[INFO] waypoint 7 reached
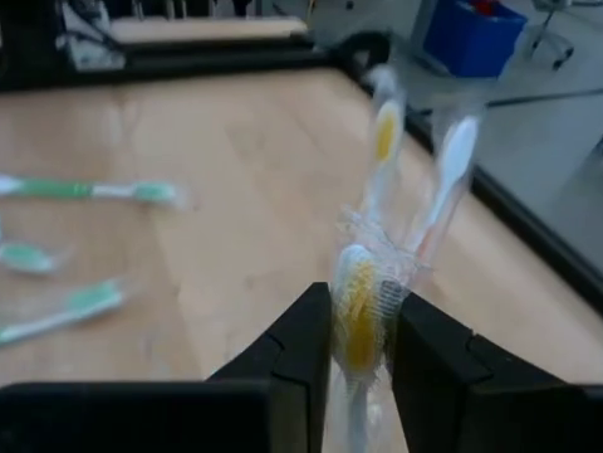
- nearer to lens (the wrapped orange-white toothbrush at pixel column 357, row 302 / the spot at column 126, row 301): The wrapped orange-white toothbrush at pixel column 357, row 302.
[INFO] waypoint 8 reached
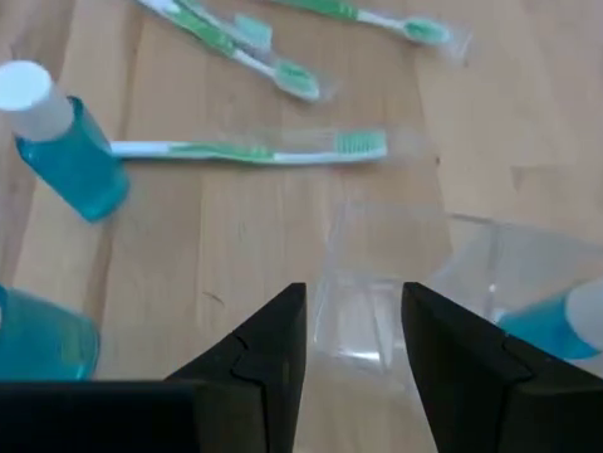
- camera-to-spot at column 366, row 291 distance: 21.2 cm.
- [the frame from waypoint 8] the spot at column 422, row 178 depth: 23.9 cm.
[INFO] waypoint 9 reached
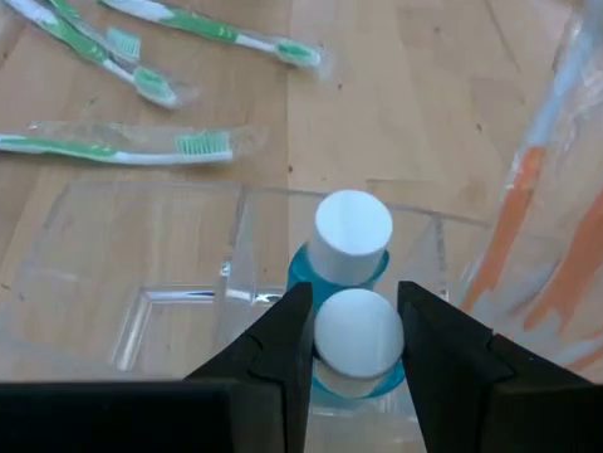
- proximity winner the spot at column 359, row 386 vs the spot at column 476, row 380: The spot at column 476, row 380.
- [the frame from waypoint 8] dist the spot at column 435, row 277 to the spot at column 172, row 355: 14.1 cm.
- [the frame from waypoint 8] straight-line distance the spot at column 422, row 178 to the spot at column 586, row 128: 12.1 cm.
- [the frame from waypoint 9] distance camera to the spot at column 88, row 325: 18.8 cm.
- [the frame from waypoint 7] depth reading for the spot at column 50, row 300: 26.6 cm.
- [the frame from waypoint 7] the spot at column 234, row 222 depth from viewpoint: 33.5 cm.
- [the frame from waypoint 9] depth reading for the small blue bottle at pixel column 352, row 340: 9.6 cm.
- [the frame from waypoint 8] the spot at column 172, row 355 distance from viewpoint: 19.9 cm.
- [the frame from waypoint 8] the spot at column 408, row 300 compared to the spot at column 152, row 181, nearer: The spot at column 408, row 300.
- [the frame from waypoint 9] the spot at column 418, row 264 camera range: 21.7 cm.
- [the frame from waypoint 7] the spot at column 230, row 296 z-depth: 28.5 cm.
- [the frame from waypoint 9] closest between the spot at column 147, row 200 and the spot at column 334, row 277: The spot at column 334, row 277.
